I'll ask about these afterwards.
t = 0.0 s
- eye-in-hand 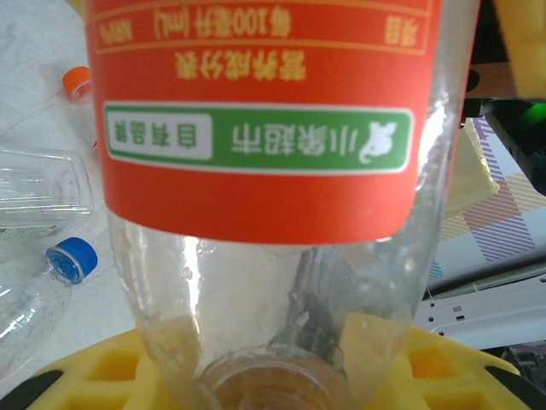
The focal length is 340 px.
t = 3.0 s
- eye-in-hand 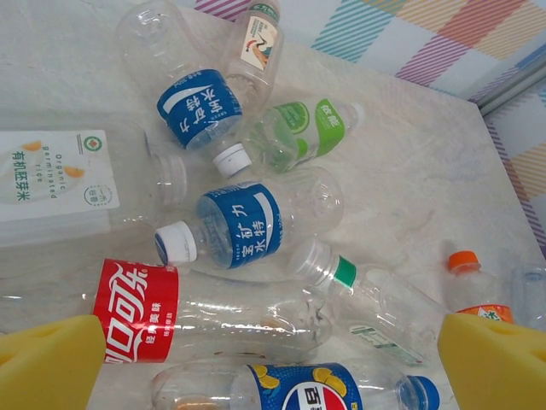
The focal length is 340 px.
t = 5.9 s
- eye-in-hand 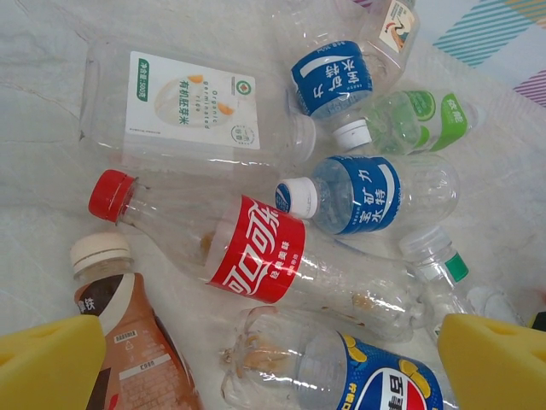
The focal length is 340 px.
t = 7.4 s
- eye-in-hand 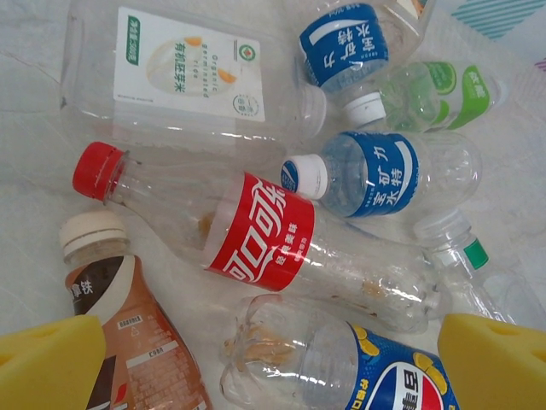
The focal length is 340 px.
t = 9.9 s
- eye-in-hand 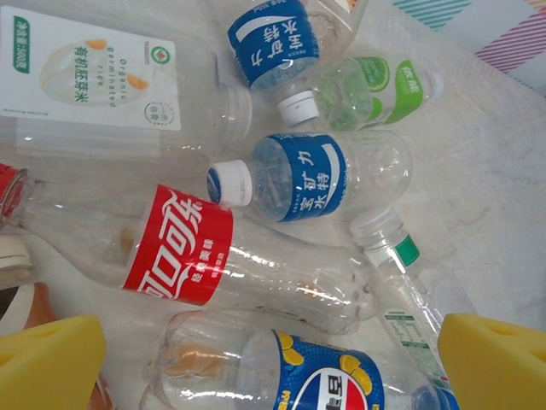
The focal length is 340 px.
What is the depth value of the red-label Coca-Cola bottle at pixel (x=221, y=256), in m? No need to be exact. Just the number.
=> 0.18
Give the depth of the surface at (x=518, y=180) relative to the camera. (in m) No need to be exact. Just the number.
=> 0.46
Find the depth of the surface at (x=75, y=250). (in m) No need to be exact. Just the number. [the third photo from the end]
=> 0.20
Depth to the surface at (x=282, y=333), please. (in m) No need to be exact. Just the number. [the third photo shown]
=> 0.20
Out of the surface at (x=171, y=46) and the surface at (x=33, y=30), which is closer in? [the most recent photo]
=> surface at (x=33, y=30)
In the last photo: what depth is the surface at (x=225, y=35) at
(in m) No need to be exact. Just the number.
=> 0.29
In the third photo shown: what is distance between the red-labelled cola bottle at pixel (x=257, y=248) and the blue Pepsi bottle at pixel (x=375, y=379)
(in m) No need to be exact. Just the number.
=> 0.11
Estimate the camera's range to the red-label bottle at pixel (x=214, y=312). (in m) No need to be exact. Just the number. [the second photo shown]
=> 0.22
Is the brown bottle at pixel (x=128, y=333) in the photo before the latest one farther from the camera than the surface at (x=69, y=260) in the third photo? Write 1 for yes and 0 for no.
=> 0
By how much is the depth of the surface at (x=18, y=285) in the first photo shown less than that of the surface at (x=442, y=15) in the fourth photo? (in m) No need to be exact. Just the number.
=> 0.19
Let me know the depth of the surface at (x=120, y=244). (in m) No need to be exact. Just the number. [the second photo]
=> 0.26
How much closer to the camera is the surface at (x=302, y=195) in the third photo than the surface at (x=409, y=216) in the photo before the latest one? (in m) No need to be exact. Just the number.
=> 0.06
